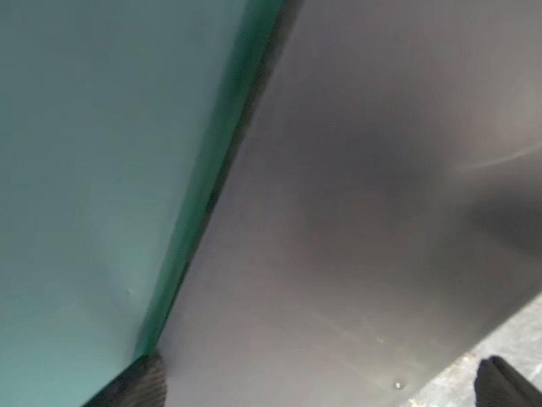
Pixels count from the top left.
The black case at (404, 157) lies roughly 2.7 inches from the fingertips.
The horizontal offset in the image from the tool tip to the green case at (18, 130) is 2.2 inches to the left.
